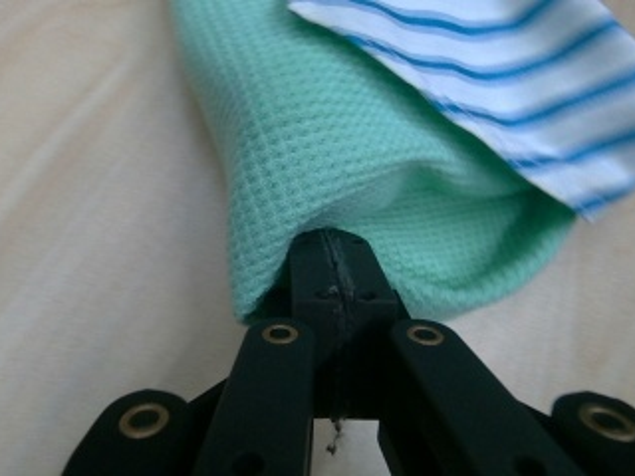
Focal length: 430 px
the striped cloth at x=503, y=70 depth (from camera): 13.5 cm
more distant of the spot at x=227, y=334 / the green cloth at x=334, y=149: The spot at x=227, y=334
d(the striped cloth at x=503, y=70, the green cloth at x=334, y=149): 7.9 cm
